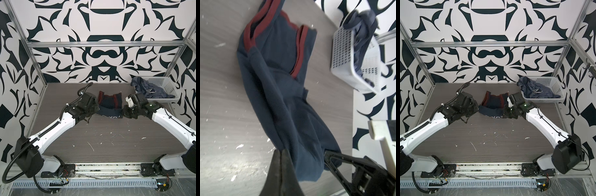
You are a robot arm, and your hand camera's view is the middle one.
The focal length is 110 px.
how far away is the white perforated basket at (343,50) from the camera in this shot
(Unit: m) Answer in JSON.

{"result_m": 0.467}

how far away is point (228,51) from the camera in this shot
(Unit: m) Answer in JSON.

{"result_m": 0.218}

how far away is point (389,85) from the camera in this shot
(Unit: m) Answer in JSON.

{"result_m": 0.655}

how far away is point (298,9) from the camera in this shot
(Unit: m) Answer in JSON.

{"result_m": 0.391}

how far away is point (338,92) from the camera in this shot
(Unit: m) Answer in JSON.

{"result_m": 0.570}

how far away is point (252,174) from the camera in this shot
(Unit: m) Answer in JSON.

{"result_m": 0.250}

